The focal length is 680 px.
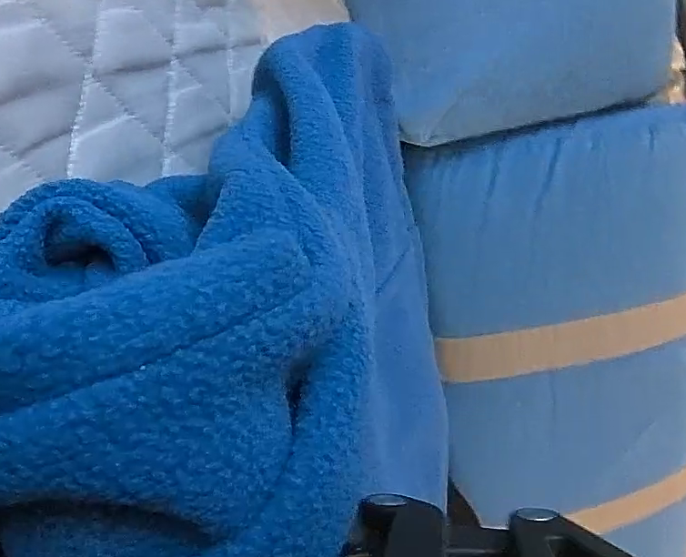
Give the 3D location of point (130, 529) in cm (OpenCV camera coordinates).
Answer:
(-2.8, 3.4, 8.5)

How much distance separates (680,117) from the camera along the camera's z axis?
574 millimetres

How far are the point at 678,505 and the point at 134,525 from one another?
2.343 ft

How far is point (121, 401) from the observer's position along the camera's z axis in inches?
3.13

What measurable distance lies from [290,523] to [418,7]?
485 millimetres

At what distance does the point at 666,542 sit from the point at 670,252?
1.030 ft

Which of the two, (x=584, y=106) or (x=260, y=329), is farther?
(x=584, y=106)

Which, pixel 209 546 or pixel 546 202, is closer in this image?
pixel 209 546

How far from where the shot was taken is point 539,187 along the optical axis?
563mm

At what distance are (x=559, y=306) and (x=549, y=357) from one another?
0.05 m

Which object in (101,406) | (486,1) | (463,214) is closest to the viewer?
(101,406)

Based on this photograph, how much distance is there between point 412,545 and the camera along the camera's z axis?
9.1cm

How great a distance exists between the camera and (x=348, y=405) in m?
0.10

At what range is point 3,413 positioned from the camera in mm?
77

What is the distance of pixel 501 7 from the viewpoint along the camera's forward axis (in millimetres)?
499

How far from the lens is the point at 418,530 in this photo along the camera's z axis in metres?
0.10

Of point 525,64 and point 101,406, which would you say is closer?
point 101,406

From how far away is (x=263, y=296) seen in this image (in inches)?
3.64

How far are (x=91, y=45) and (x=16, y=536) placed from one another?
0.13 meters

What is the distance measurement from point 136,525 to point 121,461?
0.01 m

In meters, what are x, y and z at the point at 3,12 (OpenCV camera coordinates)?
(-0.072, -0.061, 0.130)

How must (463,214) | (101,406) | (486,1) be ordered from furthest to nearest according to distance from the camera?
(463,214) > (486,1) > (101,406)

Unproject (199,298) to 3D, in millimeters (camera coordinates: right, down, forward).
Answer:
(-18, 3, 87)
